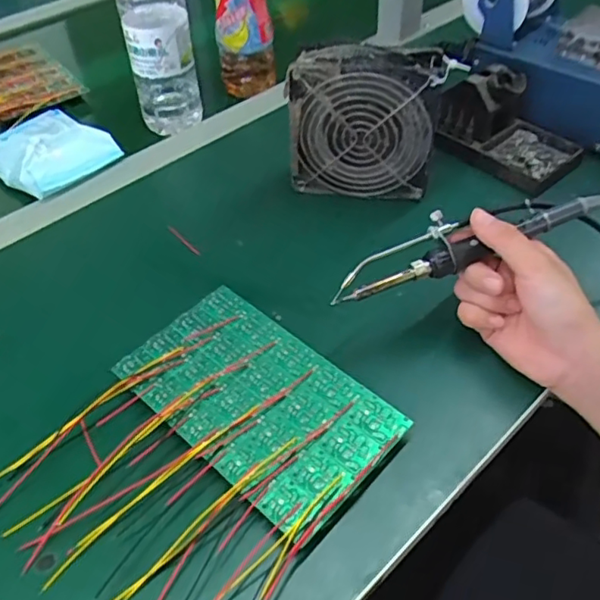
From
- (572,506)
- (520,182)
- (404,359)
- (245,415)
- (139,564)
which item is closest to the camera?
(139,564)

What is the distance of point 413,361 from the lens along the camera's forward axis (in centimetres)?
40.6

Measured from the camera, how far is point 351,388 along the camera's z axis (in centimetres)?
37.7

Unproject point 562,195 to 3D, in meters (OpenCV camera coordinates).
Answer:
(0.239, -0.095, 0.531)

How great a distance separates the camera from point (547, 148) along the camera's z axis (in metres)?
0.557

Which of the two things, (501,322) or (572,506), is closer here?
(501,322)

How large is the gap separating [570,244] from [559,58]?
20.8cm

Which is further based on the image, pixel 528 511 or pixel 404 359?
pixel 528 511

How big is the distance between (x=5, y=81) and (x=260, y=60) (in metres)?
0.303

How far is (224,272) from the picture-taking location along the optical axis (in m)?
0.474

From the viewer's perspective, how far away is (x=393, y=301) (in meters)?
0.437

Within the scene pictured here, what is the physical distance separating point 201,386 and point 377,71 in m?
0.265

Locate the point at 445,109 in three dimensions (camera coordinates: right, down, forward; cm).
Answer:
(13.5, -17.7, 54.1)

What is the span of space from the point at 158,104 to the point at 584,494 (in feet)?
3.228

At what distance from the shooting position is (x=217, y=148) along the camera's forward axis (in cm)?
56.4

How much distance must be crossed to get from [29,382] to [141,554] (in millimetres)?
166

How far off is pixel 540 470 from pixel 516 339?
801 mm

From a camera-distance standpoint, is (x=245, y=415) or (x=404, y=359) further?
(x=404, y=359)

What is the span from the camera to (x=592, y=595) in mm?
439

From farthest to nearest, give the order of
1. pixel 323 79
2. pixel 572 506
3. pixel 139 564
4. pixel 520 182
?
pixel 572 506
pixel 520 182
pixel 323 79
pixel 139 564

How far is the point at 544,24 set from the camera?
0.583m

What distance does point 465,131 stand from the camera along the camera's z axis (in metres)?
0.546

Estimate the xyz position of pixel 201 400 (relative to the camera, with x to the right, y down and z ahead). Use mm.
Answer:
(-64, 64, 375)
